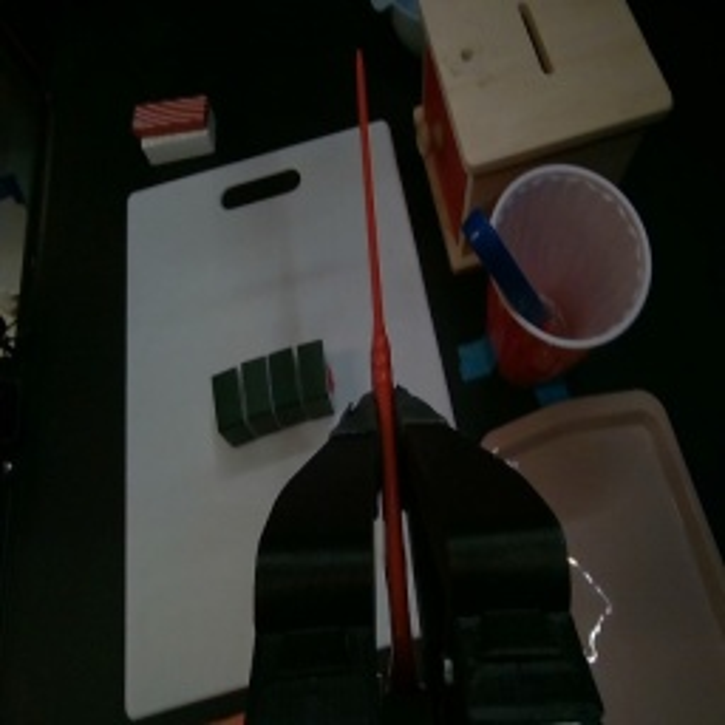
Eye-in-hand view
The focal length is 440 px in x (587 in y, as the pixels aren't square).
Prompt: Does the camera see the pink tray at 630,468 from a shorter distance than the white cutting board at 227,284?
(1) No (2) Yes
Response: 2

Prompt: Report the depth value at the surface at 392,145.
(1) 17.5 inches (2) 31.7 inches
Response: 1

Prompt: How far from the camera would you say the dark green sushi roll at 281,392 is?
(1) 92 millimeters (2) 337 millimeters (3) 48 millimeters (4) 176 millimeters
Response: 2

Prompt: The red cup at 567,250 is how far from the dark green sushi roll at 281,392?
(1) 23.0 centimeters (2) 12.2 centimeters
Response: 1

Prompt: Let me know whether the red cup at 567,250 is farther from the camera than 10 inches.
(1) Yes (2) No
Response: 1

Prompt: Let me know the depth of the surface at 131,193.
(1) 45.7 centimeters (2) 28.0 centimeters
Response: 1

